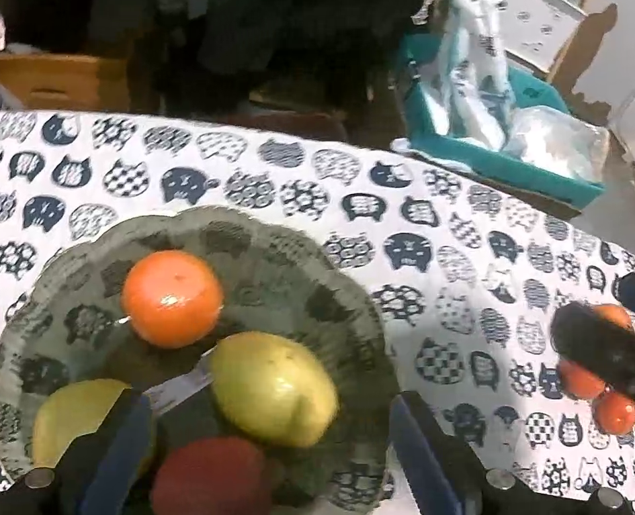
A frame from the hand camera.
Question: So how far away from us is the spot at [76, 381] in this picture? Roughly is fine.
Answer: 24 cm

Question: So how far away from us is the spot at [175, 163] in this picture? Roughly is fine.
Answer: 33 cm

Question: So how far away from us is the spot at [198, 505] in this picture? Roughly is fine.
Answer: 16 cm

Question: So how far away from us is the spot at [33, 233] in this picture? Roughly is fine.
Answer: 28 cm

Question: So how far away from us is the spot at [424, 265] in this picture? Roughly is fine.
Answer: 32 cm

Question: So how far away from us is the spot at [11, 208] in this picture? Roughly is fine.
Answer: 28 cm

